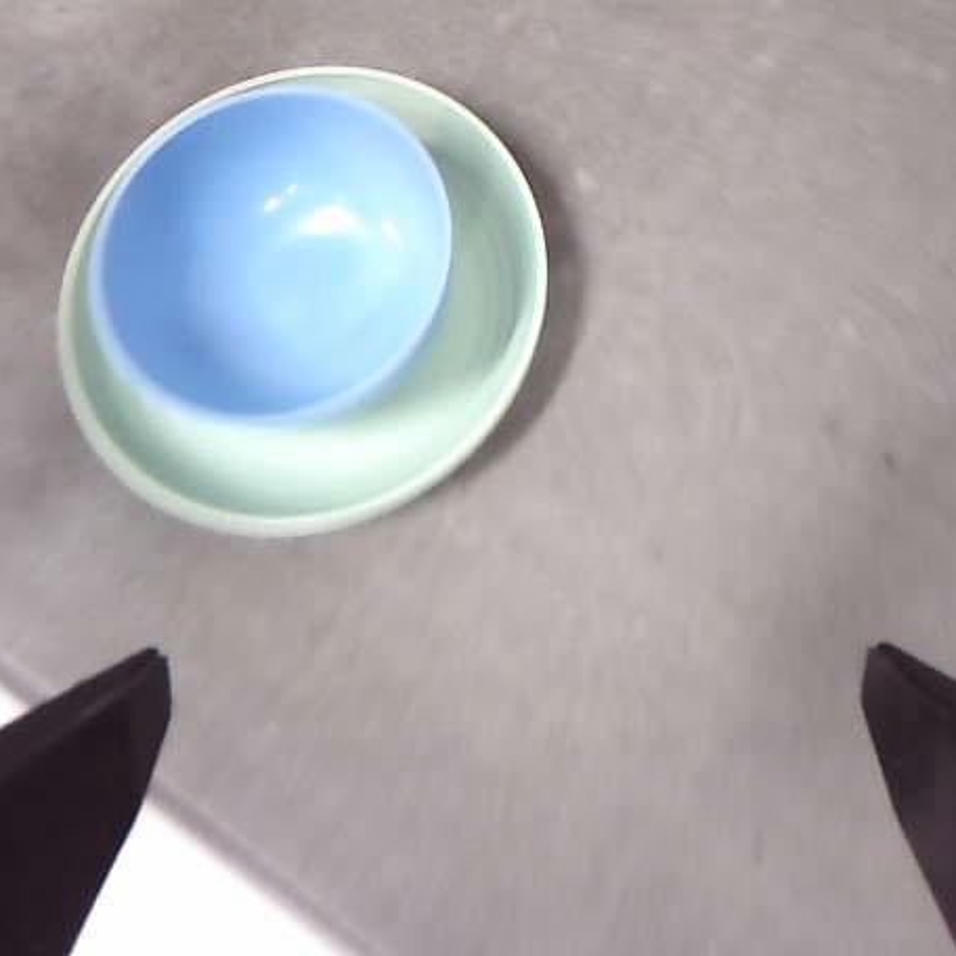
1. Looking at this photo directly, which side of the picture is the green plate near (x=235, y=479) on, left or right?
left
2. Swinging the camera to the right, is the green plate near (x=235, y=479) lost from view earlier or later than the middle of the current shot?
earlier
